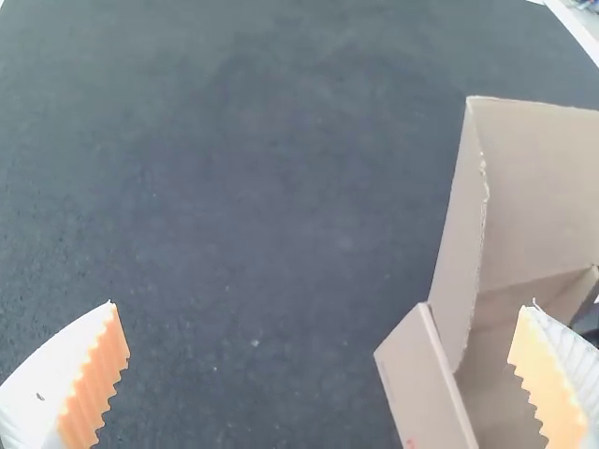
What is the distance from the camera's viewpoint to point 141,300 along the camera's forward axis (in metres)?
0.354

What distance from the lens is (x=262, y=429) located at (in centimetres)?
32.6

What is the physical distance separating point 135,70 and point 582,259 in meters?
0.458

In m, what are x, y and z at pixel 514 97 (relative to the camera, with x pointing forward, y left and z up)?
(0.630, -0.257, 0.183)

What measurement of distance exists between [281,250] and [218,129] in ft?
0.453

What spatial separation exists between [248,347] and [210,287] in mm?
54

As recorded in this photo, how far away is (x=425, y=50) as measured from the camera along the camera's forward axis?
0.635 meters

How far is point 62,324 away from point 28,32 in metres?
0.394

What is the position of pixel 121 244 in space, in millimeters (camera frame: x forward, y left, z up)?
(373, 156, -8)

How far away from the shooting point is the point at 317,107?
0.514 m

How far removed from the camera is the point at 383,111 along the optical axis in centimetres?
53.6

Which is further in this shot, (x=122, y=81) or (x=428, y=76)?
(x=428, y=76)

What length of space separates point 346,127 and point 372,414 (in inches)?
11.13

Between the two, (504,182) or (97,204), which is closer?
(504,182)

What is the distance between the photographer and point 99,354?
0.108 meters

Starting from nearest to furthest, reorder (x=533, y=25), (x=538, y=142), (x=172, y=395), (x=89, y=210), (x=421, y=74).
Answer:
(x=538, y=142), (x=172, y=395), (x=89, y=210), (x=421, y=74), (x=533, y=25)

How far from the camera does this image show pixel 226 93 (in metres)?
0.493

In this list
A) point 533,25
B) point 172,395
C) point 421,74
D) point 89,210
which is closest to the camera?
point 172,395

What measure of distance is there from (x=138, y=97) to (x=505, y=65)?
20.03 inches

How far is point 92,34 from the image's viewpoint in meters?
0.504

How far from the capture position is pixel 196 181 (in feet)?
1.395

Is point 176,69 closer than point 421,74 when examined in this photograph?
Yes

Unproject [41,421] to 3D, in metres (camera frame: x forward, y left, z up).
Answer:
(0.080, 0.055, -0.037)
